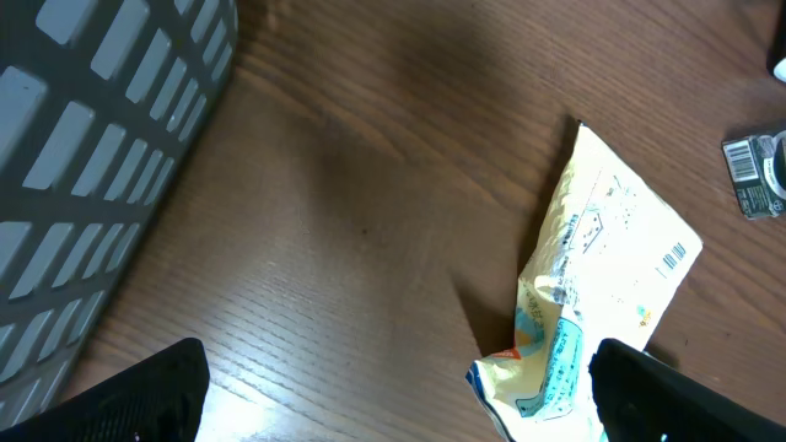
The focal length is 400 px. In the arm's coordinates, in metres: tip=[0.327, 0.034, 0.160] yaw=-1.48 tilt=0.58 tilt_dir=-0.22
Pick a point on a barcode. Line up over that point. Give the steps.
Barcode: pixel (738, 151)
Spot straight below the gripper: (343, 295)
Gap right in the picture ≈ 0.311 m
Gap up in the picture ≈ 0.111 m
Picture right, in the arm's axes = (cos(yaw), sin(yaw)) = (cos(-1.48), sin(-1.48)) = (0.091, -0.996)
Picture up, in the arm's axes = (-sin(yaw), cos(yaw)) = (0.996, 0.091)
Move = gap right * picture right + gap up * picture up = 0.311 * (0.091, -0.996) + 0.111 * (0.996, 0.091) = (0.139, -0.300) m
Target = tip + move = (0.327, 0.034) + (0.139, -0.300) = (0.466, -0.266) m
Distance to move = sqrt(0.139^2 + (-0.300)^2) = 0.331 m
Lined up already (within 0.02 m)? 0.331 >= 0.02, so no
